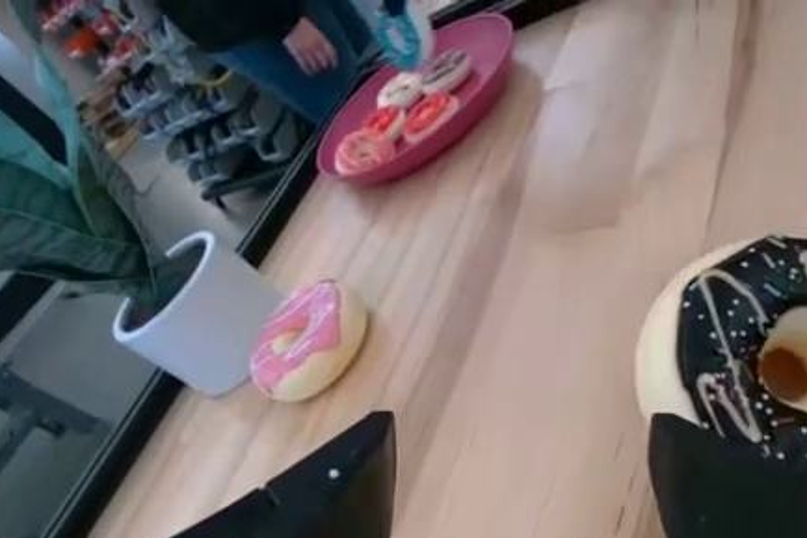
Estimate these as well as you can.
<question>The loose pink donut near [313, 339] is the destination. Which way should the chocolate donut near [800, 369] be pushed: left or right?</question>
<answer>Left</answer>
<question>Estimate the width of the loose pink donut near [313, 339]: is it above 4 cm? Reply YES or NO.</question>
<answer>YES</answer>
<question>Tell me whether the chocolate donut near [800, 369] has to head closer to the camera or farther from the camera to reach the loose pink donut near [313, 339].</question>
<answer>Farther</answer>
